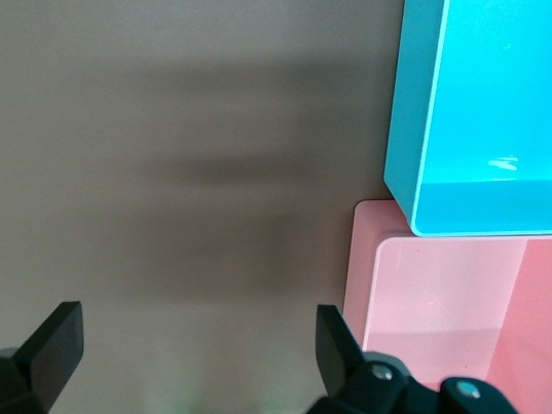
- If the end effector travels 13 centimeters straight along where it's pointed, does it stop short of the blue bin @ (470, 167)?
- yes
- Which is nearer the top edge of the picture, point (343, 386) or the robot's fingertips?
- the robot's fingertips
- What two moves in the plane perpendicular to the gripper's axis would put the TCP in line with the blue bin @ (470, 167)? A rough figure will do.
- right by 29 centimeters, up by 3 centimeters
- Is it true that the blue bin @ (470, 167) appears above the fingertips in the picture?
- yes
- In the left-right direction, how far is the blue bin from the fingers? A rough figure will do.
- right by 29 centimeters
